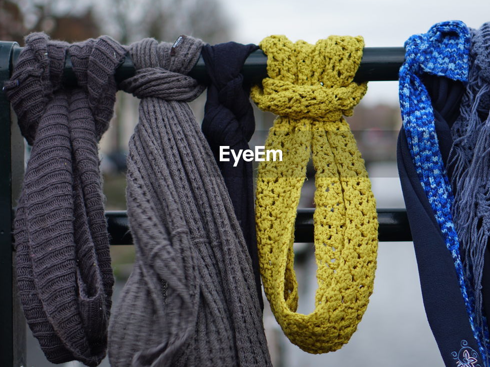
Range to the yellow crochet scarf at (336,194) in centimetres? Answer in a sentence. That's 116.2 cm.
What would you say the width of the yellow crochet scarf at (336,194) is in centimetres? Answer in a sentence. That'd be about 18.9 cm.
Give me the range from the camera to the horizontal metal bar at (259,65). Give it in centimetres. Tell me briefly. Roughly 117.7 cm.
